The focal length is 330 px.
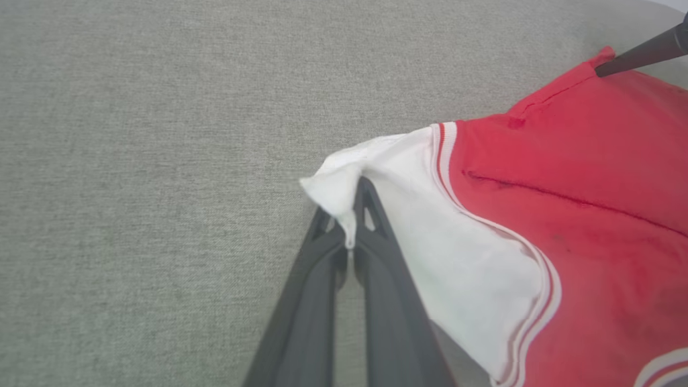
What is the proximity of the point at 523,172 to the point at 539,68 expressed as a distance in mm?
130

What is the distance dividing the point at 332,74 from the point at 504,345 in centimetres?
19.8

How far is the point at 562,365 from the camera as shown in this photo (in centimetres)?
17.0

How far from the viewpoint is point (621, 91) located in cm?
27.4

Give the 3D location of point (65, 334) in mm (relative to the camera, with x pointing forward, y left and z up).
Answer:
(151, 122, -62)

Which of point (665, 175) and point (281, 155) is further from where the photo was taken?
point (665, 175)

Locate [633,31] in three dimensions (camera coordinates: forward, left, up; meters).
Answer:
(0.345, -0.346, 0.193)

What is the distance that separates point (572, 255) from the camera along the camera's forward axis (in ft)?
0.636

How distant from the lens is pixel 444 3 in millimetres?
302

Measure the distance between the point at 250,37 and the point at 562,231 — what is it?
0.254 meters

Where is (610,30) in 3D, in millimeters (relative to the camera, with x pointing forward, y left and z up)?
(334, -306, 186)

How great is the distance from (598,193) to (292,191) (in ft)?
0.678

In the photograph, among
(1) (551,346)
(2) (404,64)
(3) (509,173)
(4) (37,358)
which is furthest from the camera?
(2) (404,64)

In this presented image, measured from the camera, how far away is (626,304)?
0.610ft

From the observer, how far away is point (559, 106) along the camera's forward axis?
0.252 meters

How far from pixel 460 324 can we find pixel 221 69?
0.694 feet

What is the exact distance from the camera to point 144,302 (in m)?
0.161

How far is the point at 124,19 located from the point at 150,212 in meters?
0.158

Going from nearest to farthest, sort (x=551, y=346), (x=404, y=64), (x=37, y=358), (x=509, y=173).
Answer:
(x=37, y=358) < (x=551, y=346) < (x=509, y=173) < (x=404, y=64)

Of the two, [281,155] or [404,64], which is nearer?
[281,155]

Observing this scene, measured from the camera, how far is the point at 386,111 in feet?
0.738

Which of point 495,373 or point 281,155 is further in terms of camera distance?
point 281,155

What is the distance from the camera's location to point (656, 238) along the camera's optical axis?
0.207 metres
